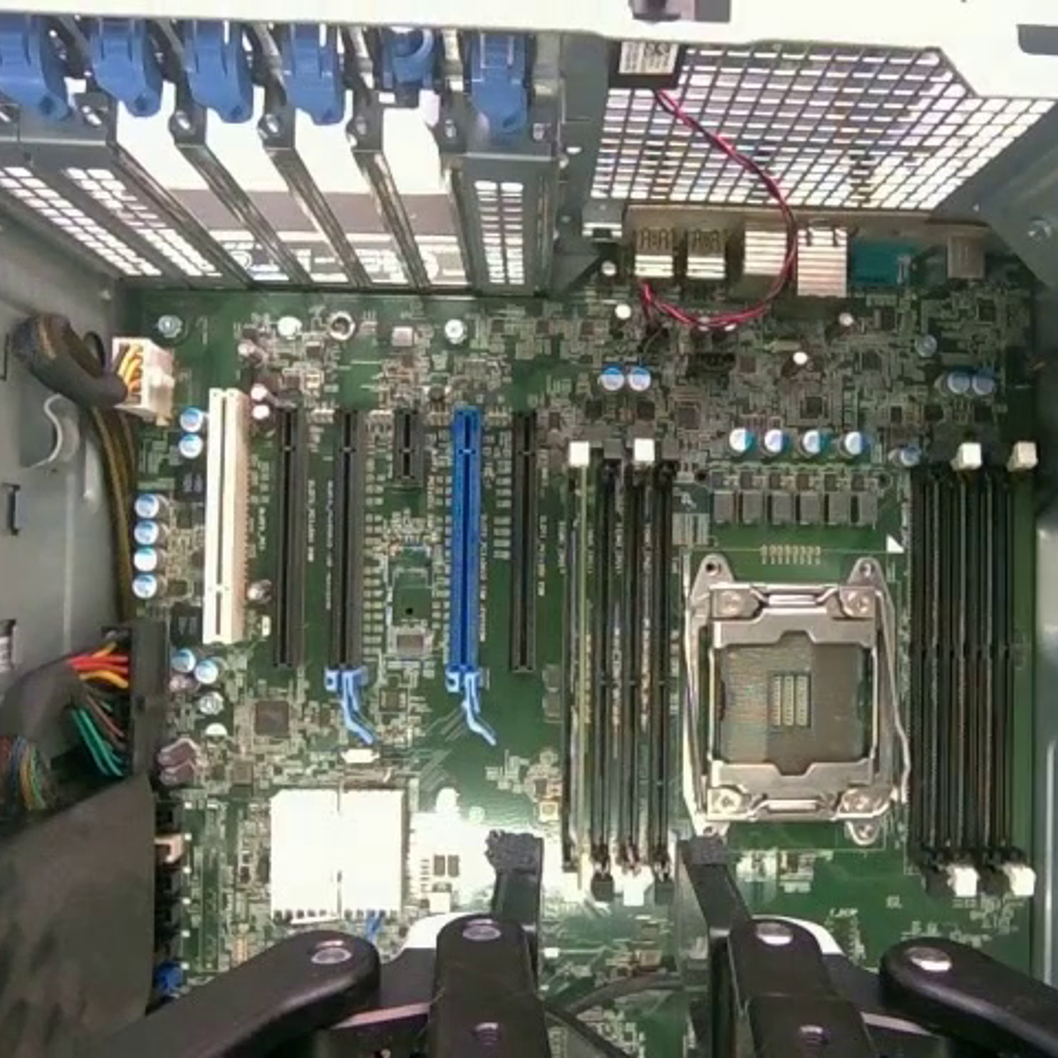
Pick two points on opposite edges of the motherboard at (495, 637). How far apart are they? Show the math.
True size ≈ 30.7 cm
Edge pixels: (172, 644), (1031, 628)
Apparent size = √((1031 − 172)² + (644 − 628)²) = 859 px
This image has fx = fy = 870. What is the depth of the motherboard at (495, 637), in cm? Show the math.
Depth = focal length × true size / apparent size = 870 × 30.7 / 859 = 31.1 cm
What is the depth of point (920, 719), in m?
0.311
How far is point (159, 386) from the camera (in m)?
0.291
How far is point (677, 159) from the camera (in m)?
0.248
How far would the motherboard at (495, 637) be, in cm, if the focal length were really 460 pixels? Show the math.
Depth = focal length × true size / apparent size = 460 × 30.7 / 859 = 16.4 cm
